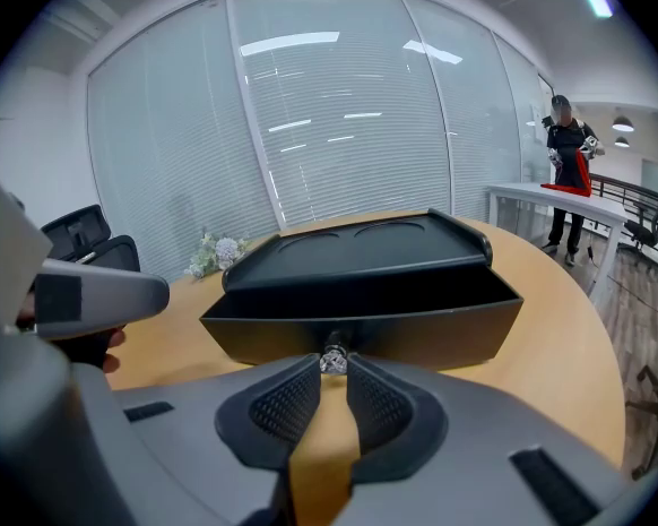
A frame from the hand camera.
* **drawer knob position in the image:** 332,358
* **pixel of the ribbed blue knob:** not in view
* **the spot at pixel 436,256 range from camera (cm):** 11.0
